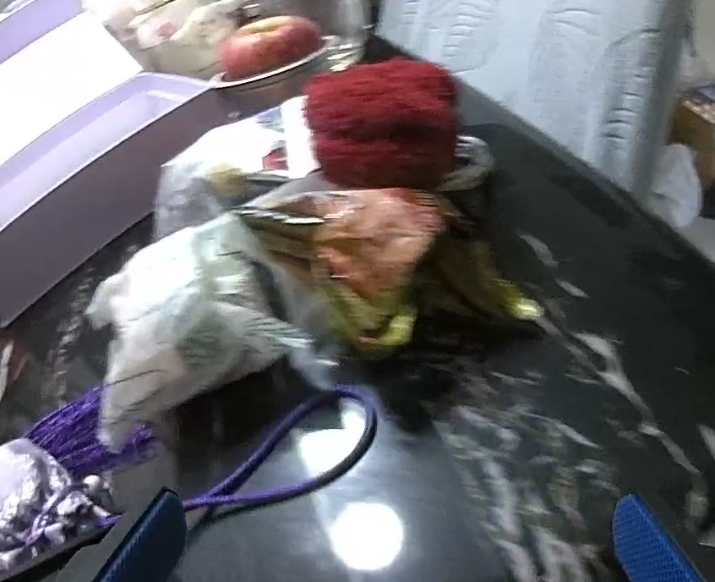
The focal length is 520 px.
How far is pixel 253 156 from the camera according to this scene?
25.3 cm

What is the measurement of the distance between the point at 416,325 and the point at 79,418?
0.165 meters

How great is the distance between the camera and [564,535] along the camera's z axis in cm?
13.0

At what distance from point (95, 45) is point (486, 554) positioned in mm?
645

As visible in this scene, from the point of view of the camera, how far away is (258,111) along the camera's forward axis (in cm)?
35.4

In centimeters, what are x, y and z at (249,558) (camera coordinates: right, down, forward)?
(-3.7, 8.6, 15.1)

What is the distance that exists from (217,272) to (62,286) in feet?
0.693

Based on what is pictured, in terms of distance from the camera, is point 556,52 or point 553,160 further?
point 556,52

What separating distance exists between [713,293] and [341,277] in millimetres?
148

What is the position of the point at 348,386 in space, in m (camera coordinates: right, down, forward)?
(-0.003, 0.035, 0.192)

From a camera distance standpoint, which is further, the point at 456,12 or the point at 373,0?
the point at 373,0

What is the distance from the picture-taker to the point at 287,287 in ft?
0.649

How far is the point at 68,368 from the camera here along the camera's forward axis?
0.823 feet

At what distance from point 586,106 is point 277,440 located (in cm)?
35.4

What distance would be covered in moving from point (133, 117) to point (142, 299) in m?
0.410

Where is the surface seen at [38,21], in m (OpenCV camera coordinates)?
(-0.427, -0.363, 0.528)

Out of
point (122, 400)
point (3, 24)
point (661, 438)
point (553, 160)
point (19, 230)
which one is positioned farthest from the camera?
point (3, 24)

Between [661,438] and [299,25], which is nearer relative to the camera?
[661,438]

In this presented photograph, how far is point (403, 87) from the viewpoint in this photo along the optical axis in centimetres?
19.9

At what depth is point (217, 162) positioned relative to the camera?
10.07 inches

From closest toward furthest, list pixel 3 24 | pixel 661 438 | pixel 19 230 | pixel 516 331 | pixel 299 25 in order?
pixel 661 438, pixel 516 331, pixel 19 230, pixel 299 25, pixel 3 24

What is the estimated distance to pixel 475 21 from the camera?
49.3cm

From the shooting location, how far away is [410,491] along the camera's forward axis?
155 mm
